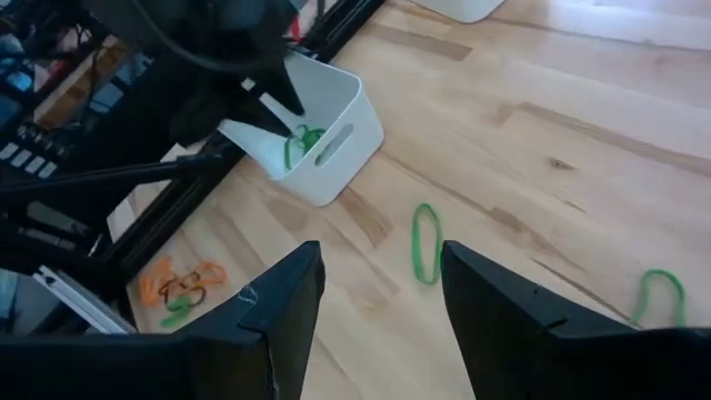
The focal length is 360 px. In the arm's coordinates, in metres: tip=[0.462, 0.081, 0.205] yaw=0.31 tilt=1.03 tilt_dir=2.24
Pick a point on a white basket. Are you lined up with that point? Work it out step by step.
White basket: pixel (317, 77)
Spot straight below the gripper: (513, 359)
Gap right in the image ≈ -0.146 m
Gap up in the image ≈ 0.326 m
Image right, in the arm's axes = (cos(yaw), sin(yaw)) = (cos(0.31), sin(0.31)) = (0.952, 0.305)
Image up, in the arm's axes = (-sin(yaw), cos(yaw)) = (-0.305, 0.952)
Move = gap right × image right + gap up × image up = -0.146 × (0.952, 0.305) + 0.326 × (-0.305, 0.952) = (-0.238, 0.266) m
New position = tip + move = (0.462, 0.081) + (-0.238, 0.266) = (0.224, 0.347) m
Distance to move = √((-0.238)² + 0.266²) = 0.357 m
Lined up (within 0.02 m)? 0.357 ≥ 0.02, so no
